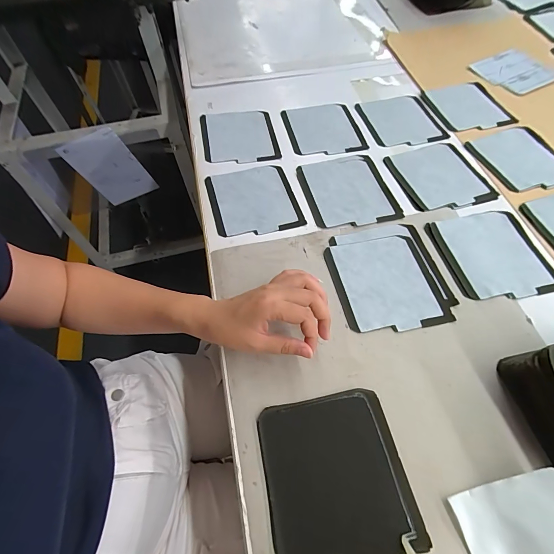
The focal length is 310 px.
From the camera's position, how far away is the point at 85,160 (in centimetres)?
74.8

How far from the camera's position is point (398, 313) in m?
0.387

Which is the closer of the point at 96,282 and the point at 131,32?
the point at 96,282

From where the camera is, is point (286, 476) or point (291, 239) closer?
point (286, 476)

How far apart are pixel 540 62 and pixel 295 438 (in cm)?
85.0

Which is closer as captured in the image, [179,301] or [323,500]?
[323,500]

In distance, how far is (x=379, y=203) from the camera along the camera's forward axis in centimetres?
47.5

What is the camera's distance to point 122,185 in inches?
32.80

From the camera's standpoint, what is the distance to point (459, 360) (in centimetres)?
36.5

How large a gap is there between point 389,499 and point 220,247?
0.340 meters

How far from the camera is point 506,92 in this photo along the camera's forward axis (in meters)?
0.604

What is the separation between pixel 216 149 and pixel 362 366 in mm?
408

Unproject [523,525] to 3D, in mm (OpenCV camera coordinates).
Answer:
(211, 212, 269)

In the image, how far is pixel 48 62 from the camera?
0.831m

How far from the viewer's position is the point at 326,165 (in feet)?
1.714

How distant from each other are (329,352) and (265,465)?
134 mm

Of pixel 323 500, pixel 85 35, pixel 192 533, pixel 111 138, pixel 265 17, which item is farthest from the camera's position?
pixel 85 35

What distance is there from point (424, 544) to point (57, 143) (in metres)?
0.923

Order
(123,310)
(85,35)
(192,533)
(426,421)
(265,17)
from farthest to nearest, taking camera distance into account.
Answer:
1. (85,35)
2. (265,17)
3. (192,533)
4. (123,310)
5. (426,421)

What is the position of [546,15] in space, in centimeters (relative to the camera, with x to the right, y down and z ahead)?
(61.9, -60.2, 72.3)

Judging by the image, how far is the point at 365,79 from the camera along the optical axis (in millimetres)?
639

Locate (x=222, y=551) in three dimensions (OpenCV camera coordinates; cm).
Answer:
(-6.8, 34.6, 39.7)

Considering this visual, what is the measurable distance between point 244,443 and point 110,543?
0.606ft
